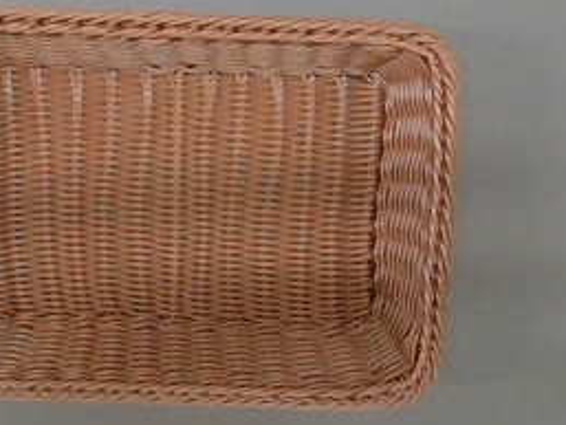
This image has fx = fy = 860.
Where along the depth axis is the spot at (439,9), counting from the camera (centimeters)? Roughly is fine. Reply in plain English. Looking through the camera, the spot at (439,9) is about 55 cm away.
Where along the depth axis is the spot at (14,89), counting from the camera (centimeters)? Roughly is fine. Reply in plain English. Looking through the camera, the spot at (14,89) is about 55 cm away.
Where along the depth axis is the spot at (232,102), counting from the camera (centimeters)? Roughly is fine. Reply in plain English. Looking through the camera, the spot at (232,102) is about 56 cm away.
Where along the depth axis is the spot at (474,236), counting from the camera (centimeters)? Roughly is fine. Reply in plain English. Looking through the camera, the spot at (474,236) is about 59 cm away.
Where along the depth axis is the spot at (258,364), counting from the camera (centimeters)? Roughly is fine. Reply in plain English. Looking through the camera, the spot at (258,364) is about 57 cm away.
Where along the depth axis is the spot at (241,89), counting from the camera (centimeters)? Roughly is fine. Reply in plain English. Looking through the camera, the spot at (241,89) is about 56 cm away.
